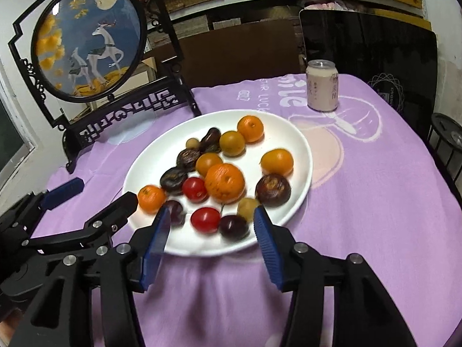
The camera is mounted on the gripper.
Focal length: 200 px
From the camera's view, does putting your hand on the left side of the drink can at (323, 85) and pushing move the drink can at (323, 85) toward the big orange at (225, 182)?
no
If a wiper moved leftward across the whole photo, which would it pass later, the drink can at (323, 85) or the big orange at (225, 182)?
the big orange
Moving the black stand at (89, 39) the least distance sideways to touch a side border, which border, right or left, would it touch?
left
